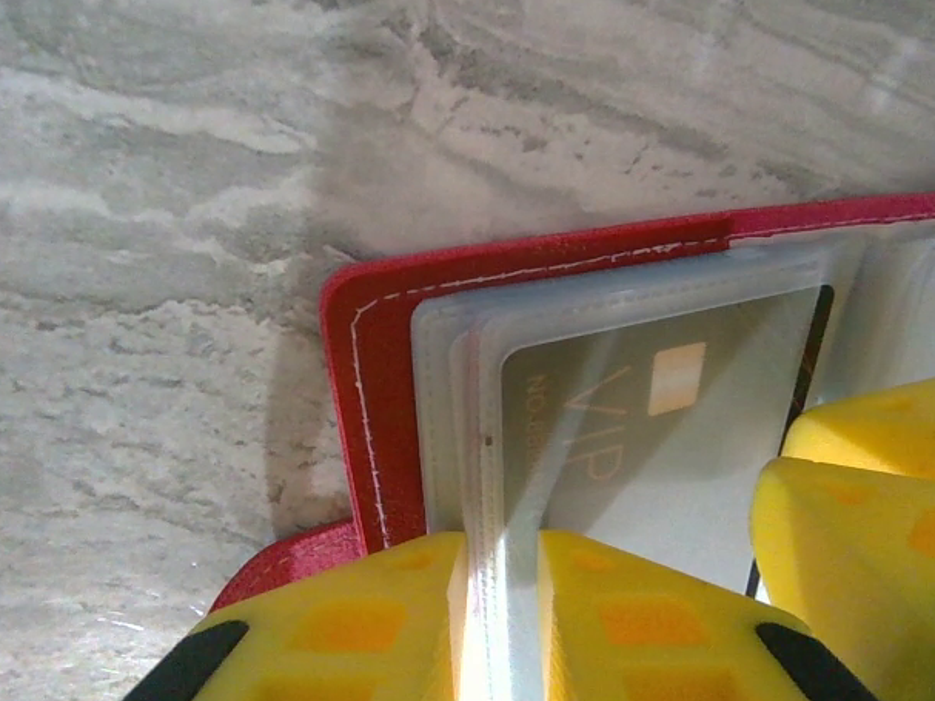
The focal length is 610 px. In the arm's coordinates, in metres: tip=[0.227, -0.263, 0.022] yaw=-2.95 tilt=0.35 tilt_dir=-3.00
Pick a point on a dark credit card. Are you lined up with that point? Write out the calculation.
Dark credit card: at (655, 429)
Going straight down, the gripper lands at: (501, 564)
Gap right in the picture ≈ 0.025 m
Gap up in the picture ≈ 0.020 m
Picture right, in the arm's axes = (cos(yaw), sin(yaw)) = (cos(-2.95), sin(-2.95)) = (-0.982, -0.190)
Picture up, in the arm's axes = (-sin(yaw), cos(yaw)) = (0.190, -0.982)
Move = gap right × picture right + gap up × picture up = 0.025 × (-0.982, -0.190) + 0.020 × (0.190, -0.982) = (-0.021, -0.024) m
Goal = tip + move = (0.227, -0.263) + (-0.021, -0.024) = (0.206, -0.287) m
Distance to move = √((-0.021)² + (-0.024)²) = 0.032 m
Lined up (within 0.02 m)? 0.032 ≥ 0.02, so no
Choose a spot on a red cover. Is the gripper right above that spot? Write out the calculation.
Red cover: at (350, 382)
Going straight down, the gripper lands at: (501, 564)
Gap right in the picture ≈ -0.019 m
Gap up in the picture ≈ 0.034 m
Picture right, in the arm's axes = (cos(yaw), sin(yaw)) = (cos(-2.95), sin(-2.95)) = (-0.982, -0.190)
Picture up, in the arm's axes = (-sin(yaw), cos(yaw)) = (0.190, -0.982)
Move = gap right × picture right + gap up × picture up = -0.019 × (-0.982, -0.190) + 0.034 × (0.190, -0.982) = (0.025, -0.030) m
Goal = tip + move = (0.227, -0.263) + (0.025, -0.030) = (0.252, -0.293) m
Distance to move = √(0.025² + (-0.030)²) = 0.039 m
Lined up (within 0.02 m)? 0.039 ≥ 0.02, so no
